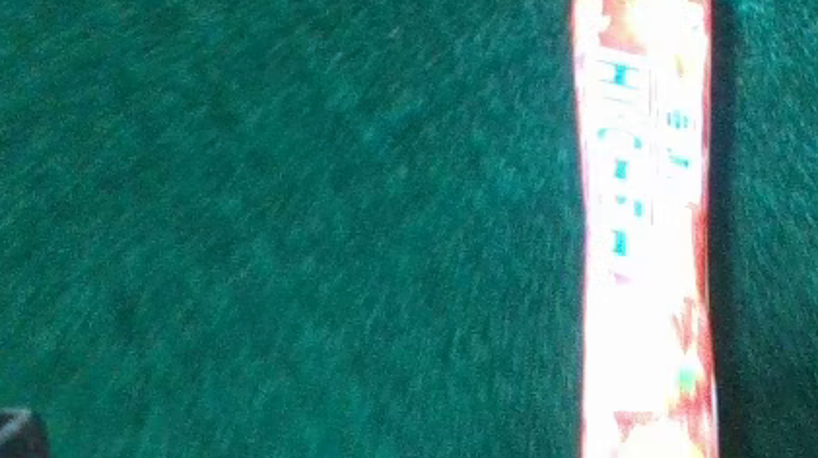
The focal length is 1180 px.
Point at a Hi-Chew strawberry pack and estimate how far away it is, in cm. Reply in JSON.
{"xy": [642, 39], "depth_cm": 25.8}
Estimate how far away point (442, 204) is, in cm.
28.1
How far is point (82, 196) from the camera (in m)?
0.296
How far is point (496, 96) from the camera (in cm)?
28.1
